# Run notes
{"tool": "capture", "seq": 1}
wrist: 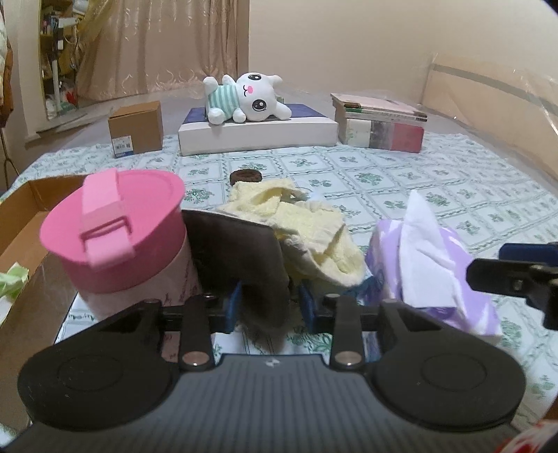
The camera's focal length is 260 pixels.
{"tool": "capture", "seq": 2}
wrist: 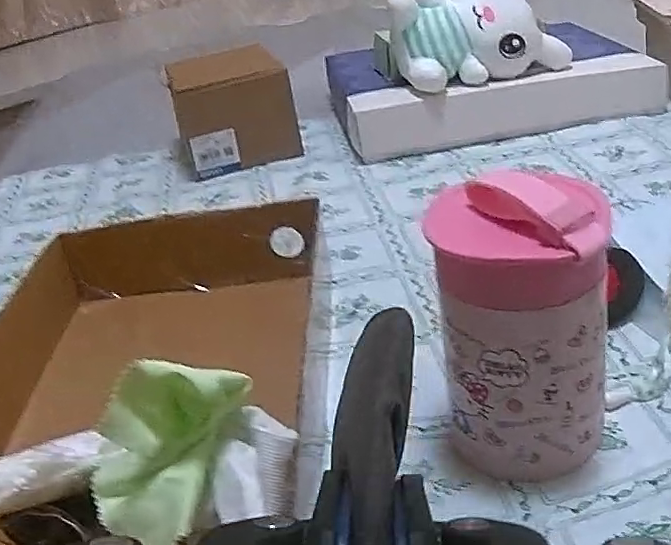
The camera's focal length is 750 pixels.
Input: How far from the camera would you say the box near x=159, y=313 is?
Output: 21.8 inches
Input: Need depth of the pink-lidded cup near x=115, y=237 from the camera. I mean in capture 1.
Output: 3.7 inches
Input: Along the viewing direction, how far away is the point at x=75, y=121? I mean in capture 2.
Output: 42.8 inches
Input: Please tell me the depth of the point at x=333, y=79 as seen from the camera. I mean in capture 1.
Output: 52.5 inches
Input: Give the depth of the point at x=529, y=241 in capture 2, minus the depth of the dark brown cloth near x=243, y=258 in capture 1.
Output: 6.2 inches
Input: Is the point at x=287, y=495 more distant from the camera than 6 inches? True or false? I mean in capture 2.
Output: true
